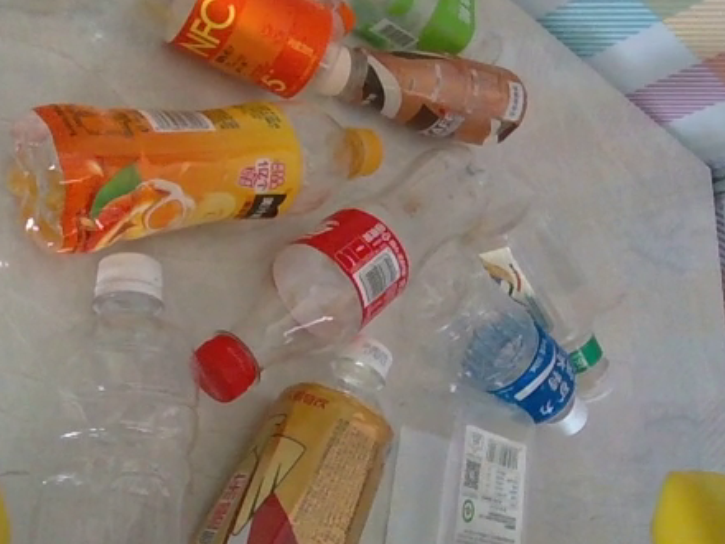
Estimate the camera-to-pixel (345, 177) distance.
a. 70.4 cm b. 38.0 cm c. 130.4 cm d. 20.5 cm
b.
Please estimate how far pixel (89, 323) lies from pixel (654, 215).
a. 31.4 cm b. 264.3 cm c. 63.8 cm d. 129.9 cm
c.
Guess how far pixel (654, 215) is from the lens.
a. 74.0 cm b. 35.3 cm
a.
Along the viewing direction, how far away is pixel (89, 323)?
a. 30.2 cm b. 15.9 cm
a.
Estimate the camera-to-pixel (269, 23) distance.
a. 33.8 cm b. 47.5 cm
a.
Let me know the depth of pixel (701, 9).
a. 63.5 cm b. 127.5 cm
a.
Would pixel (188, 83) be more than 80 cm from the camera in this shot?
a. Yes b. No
b.
